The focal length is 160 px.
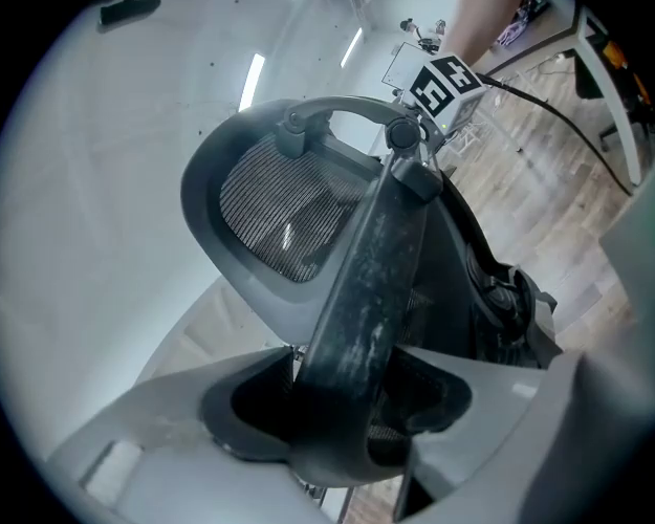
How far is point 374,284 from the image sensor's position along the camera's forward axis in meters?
0.118

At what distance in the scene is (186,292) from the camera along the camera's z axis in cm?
140.7

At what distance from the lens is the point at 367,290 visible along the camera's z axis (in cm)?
11.7

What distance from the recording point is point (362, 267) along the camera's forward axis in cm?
12.0

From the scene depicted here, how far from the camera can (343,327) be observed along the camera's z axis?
0.361 feet

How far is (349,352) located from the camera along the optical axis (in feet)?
0.346

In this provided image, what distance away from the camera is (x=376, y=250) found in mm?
124

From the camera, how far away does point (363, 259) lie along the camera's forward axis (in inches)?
4.80

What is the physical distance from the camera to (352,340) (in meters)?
0.108
